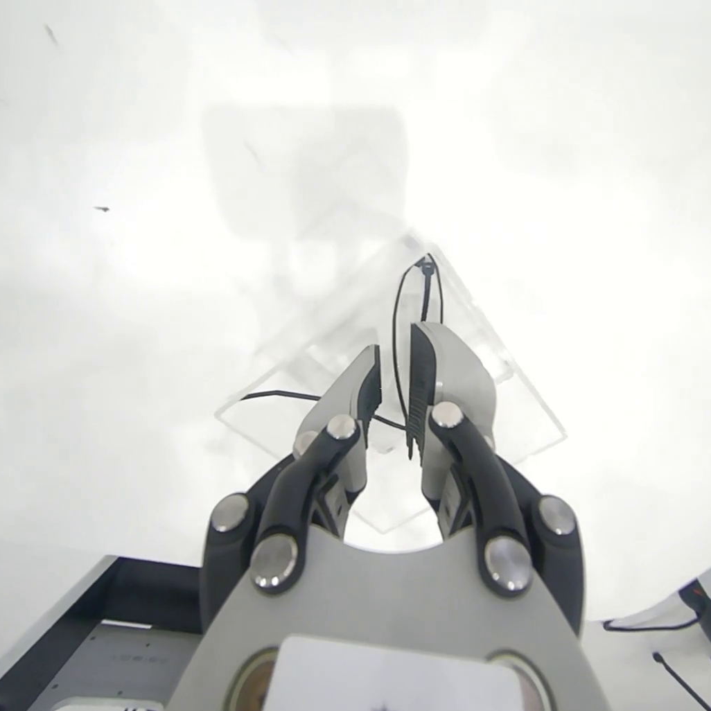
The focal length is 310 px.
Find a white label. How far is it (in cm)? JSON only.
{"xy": [324, 685], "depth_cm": 4.1}
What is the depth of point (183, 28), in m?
0.090
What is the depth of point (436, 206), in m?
0.116
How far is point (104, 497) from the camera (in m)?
0.184
